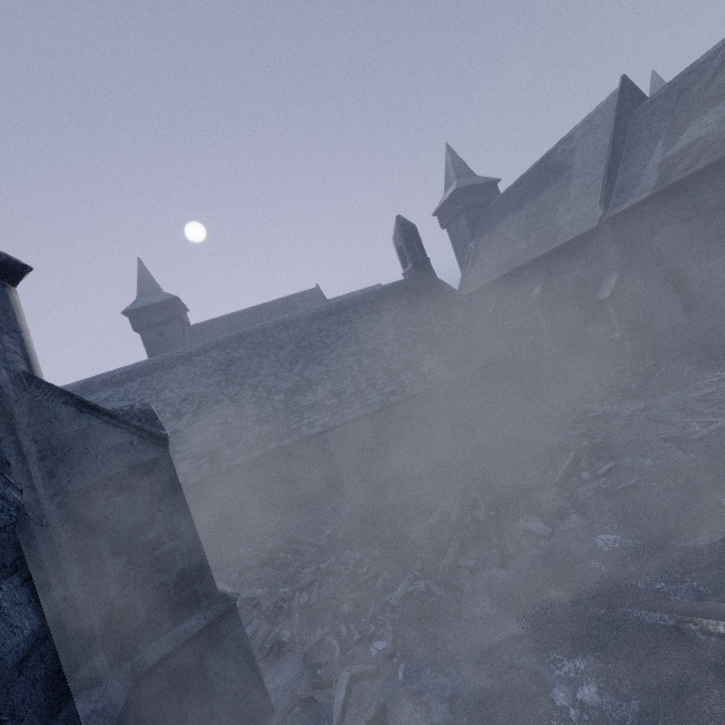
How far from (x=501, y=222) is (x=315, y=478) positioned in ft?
72.0

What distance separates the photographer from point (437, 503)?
10.3 metres

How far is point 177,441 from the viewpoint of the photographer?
1517cm

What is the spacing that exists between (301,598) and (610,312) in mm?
16896

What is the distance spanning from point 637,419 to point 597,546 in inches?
279

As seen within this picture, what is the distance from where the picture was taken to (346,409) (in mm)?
15672

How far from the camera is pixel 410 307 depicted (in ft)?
68.9

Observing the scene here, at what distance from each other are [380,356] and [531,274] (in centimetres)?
1099

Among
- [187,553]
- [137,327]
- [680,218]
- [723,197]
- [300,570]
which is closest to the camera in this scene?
[187,553]

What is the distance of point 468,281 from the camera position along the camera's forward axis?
28.3m

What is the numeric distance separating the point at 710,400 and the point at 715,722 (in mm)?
10930

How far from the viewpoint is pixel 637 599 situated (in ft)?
17.3

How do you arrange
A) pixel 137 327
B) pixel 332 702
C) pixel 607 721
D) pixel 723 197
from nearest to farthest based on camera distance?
pixel 607 721
pixel 332 702
pixel 723 197
pixel 137 327

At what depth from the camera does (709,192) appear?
13.0 m

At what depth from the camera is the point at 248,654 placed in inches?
204

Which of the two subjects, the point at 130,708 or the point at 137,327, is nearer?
the point at 130,708

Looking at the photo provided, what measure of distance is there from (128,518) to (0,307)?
3.04 m

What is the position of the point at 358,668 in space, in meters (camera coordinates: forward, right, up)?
(5.94, -0.06, -5.02)

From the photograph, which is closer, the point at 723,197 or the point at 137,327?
the point at 723,197

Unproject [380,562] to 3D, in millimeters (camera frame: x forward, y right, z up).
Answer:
(8555, 414, -4718)

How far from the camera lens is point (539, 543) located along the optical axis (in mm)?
7680

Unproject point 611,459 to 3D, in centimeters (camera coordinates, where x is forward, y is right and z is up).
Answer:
(1016, 697, -271)

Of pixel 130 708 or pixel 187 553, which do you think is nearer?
pixel 130 708
